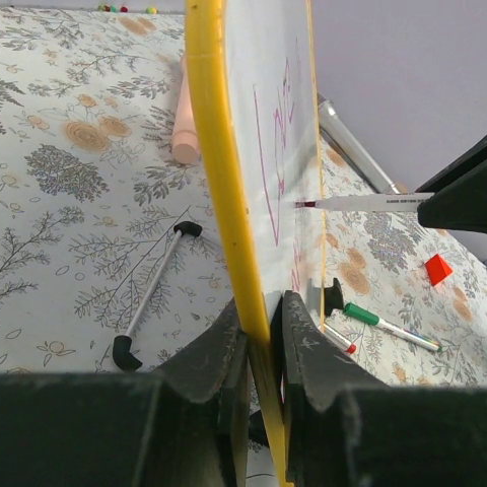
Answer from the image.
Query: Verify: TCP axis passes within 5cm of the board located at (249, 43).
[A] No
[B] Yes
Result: A
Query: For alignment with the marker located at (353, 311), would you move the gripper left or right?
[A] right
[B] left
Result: A
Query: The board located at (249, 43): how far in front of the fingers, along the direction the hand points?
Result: 1.4cm
